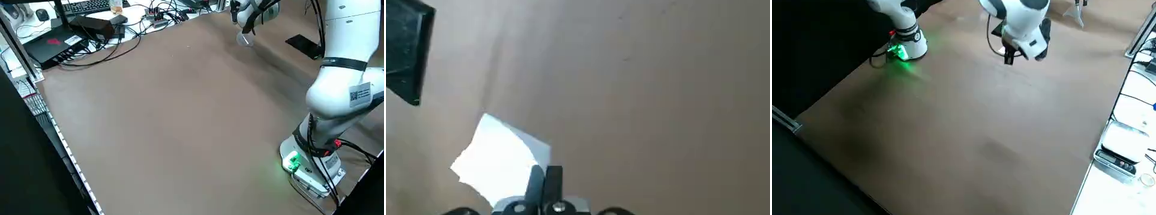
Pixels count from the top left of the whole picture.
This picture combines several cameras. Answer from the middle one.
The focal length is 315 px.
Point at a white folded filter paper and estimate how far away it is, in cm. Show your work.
Position in the image: (500, 159)
Endpoints: (481, 195), (521, 131)
Apparent size = √((521 - 481)² + (195 - 131)²) = 75 px
Actual size ≈ 4.2 cm
Depth = focal length × actual size / apparent size = 315 × 4.2 / 75 = 17.6 cm
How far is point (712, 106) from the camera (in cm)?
37.2
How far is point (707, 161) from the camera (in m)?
0.391
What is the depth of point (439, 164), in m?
0.640
